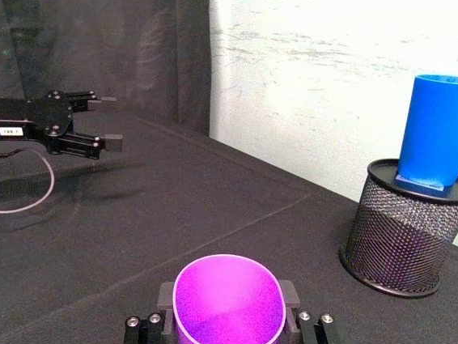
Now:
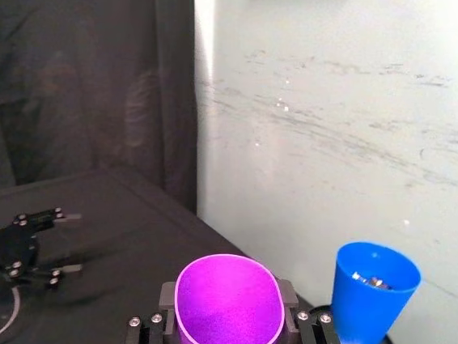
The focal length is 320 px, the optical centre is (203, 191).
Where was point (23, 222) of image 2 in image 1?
[58, 97]
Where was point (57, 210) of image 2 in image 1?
[90, 93]
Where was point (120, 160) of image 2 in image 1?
[134, 104]
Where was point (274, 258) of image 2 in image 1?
hidden
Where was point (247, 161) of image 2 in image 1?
[263, 107]
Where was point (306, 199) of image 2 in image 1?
[327, 135]
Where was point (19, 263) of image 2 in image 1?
[58, 127]
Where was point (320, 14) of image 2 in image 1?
out of view
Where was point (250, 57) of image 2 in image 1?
out of view
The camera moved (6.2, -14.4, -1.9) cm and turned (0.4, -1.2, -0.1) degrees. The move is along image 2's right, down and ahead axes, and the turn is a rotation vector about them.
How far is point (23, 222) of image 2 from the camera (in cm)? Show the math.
Same point in image 1: (58, 97)
Lens distortion: small
Corrected for the turn = (58, 97) rotated by (-0.4, 1.2, 0.1) degrees = (66, 100)
Disparity in y = 100 - 222 = -122 px
Pixels from centre = 100 - 191 = -91 px
Depth = (focal length * move down - pixels from centre * move ahead) / disparity = (320 * (-14.4) - (-91) * (-1.9)) / (-122) = (-4608 - 172.9) / (-122) = -4780.9 / (-122) = 39.2 cm
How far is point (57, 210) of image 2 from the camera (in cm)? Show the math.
Same point in image 1: (90, 93)
Lens distortion: small
Corrected for the turn = (90, 93) rotated by (-0.4, 1.2, 0.1) degrees = (98, 96)
Disparity in y = 96 - 210 = -114 px
Pixels from centre = 96 - 191 = -95 px
Depth = (focal length * move down - pixels from centre * move ahead) / disparity = (320 * (-14.4) - (-95) * (-1.9)) / (-114) = (-4608 - 180.5) / (-114) = -4788.5 / (-114) = 42.0 cm
